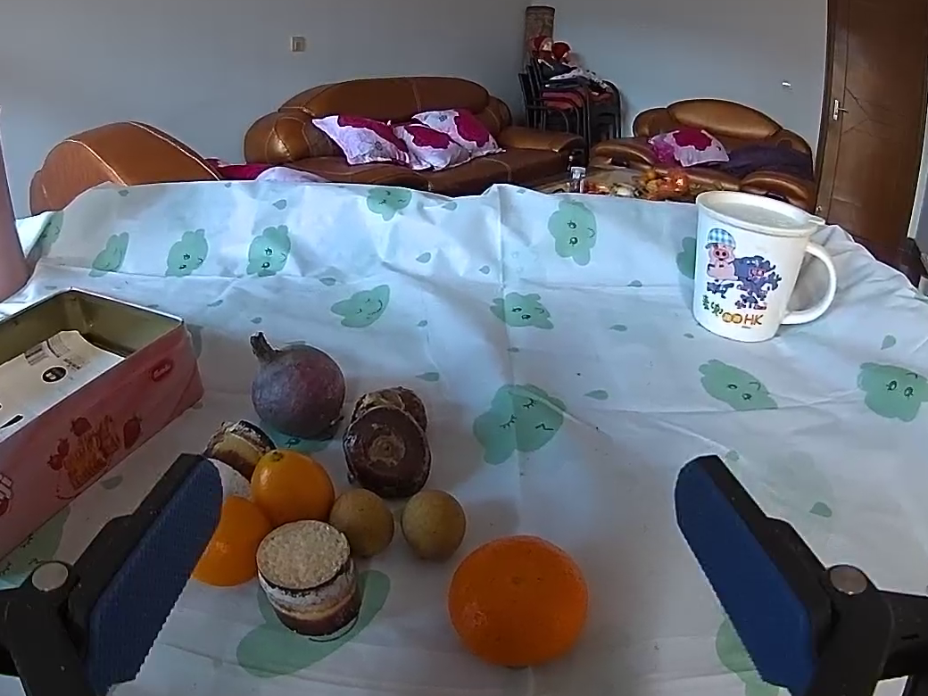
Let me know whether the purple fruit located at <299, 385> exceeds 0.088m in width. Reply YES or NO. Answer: NO
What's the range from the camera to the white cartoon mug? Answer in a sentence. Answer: By my estimate, the white cartoon mug is 0.339m from the camera.
